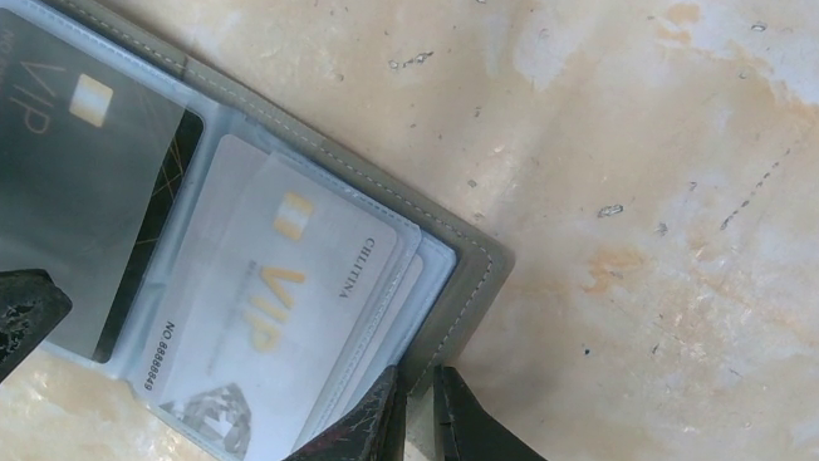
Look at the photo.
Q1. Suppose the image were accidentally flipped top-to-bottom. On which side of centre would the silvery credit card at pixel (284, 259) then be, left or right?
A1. left

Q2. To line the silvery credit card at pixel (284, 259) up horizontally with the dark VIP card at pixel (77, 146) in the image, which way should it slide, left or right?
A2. left

